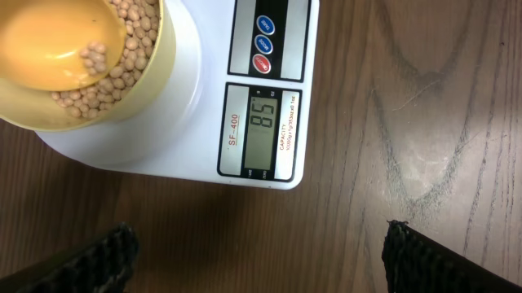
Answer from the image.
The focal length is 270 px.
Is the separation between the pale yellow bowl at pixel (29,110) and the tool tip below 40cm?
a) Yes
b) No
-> a
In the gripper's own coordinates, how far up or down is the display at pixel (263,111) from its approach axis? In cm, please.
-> 1.0cm up
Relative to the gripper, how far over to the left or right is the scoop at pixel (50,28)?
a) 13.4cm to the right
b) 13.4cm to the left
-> b
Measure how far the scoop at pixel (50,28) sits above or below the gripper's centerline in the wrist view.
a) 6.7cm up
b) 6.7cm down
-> a
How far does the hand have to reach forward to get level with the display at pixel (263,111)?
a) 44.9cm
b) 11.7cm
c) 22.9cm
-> b
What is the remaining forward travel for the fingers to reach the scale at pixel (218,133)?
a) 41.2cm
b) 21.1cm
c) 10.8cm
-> c
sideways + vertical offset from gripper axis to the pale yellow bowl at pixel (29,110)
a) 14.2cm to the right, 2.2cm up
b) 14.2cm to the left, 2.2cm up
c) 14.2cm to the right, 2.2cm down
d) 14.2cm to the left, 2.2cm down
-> b
